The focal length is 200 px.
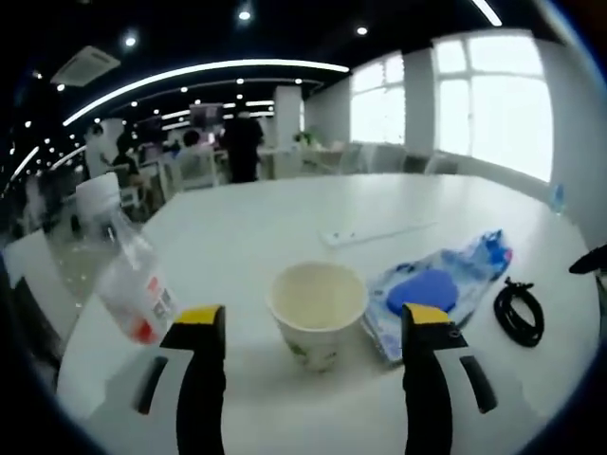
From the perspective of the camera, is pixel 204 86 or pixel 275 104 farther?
pixel 275 104

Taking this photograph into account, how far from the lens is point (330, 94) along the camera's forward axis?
15.389ft

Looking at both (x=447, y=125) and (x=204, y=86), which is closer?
(x=447, y=125)

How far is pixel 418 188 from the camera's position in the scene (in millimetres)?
787

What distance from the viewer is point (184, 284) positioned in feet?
0.779

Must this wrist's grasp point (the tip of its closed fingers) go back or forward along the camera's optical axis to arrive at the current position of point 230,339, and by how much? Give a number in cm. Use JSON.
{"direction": "forward", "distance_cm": 4.3}

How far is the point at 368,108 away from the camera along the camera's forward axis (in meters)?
3.519

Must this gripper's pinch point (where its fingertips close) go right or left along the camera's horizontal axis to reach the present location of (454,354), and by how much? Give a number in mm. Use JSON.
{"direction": "right", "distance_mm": 59}

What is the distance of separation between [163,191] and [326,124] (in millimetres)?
4403

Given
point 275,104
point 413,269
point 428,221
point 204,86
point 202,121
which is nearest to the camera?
point 413,269

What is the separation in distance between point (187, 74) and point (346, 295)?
512.2cm

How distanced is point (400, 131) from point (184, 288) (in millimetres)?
3548

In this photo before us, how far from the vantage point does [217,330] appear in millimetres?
81

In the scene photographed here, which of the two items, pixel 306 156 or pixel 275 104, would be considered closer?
pixel 306 156

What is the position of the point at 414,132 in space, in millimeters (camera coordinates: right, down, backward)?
(1565, -1368, -2569)

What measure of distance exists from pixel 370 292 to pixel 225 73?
521.2 cm

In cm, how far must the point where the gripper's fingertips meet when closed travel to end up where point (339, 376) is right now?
8.8

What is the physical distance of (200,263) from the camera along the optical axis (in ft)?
0.954

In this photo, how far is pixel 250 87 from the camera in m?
4.558

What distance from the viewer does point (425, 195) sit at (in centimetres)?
66.9

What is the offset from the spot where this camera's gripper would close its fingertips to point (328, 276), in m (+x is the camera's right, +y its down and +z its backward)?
(0.016, -0.007, -0.032)

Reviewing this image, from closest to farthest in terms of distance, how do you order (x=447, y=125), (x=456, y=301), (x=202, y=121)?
1. (x=456, y=301)
2. (x=447, y=125)
3. (x=202, y=121)

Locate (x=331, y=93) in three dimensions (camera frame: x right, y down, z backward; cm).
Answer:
(51.8, -346.5, -462.6)

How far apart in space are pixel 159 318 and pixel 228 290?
0.149 metres

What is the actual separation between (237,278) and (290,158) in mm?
2860

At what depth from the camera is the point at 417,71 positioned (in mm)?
2094

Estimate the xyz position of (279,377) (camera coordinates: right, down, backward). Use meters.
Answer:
(-0.028, 0.134, -0.134)
